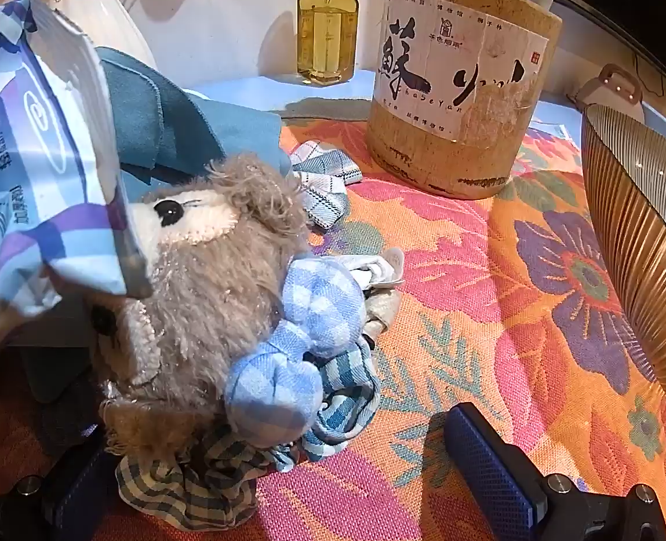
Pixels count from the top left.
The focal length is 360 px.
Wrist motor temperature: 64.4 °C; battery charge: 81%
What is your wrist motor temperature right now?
My wrist motor temperature is 64.4 °C.
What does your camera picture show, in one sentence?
It shows my gripper open around a brown plush toy on an orange floral cloth, with a packet, a labelled container, a bottle and a ribbed vessel around it.
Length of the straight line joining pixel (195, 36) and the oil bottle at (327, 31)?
around 0.127m
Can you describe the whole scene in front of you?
A fuzzy brown plush toy with a blue gingham bow lies on a bright orange cloth with a colourful floral pattern, between my two dark gripper fingers. A blue and white printed packet is at the left, close to the camera. Behind are a wood-coloured container with a label bearing East Asian characters and a small bottle of yellow liquid, with a ribbed golden-brown vessel at the right.
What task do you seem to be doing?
Possibly picking up the plush toy.
